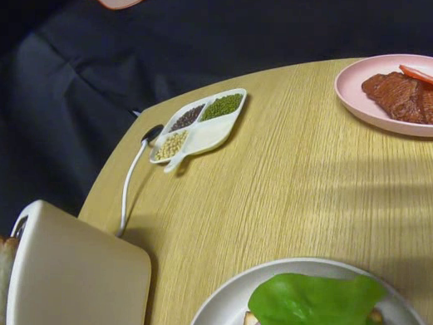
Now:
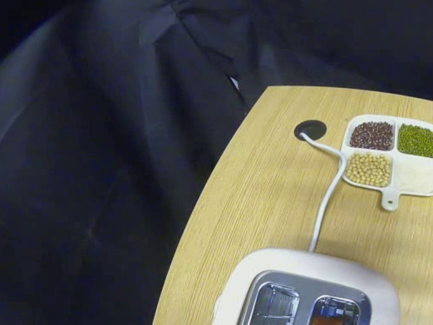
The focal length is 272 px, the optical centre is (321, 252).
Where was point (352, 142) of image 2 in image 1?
[170, 130]
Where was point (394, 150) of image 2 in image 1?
[195, 122]
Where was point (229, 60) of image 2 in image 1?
[125, 97]
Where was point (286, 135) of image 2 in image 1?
[136, 144]
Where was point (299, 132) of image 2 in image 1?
[145, 138]
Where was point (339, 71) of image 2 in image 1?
[205, 78]
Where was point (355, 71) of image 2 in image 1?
[215, 74]
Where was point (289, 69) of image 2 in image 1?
[173, 90]
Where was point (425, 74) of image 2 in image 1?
[264, 51]
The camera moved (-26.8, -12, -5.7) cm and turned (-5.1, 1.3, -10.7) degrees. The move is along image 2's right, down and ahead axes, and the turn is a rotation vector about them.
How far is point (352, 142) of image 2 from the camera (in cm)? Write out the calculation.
Same point in image 1: (170, 130)
Lens distortion: too large to triangulate
Depth by eye ≈ 40.1 cm
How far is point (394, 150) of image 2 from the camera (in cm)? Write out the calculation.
Same point in image 1: (195, 122)
Lens distortion: too large to triangulate
Depth by eye ≈ 37.9 cm
